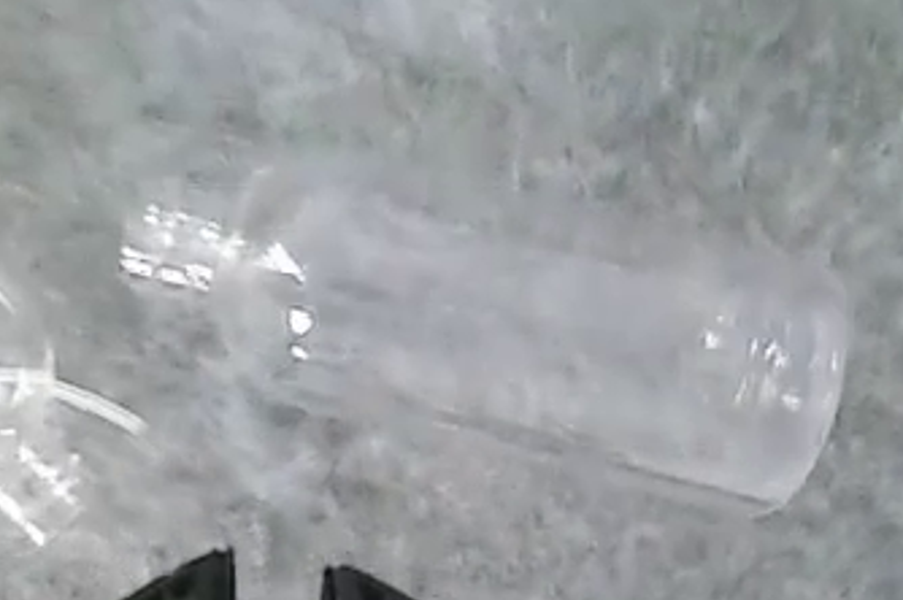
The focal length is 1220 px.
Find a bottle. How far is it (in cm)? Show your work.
Pixel: (685, 363)
Edges: (126, 239), (836, 398)
Span in pixels = √((836 - 126)² + (398 - 239)²) = 728 px
Actual span ≈ 13.4 cm
Depth = focal length · actual span / span in pixels = 1220 · 13.4 / 728 = 22.5 cm
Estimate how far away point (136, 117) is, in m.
0.21
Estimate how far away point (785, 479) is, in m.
0.23
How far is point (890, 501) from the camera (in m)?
0.23
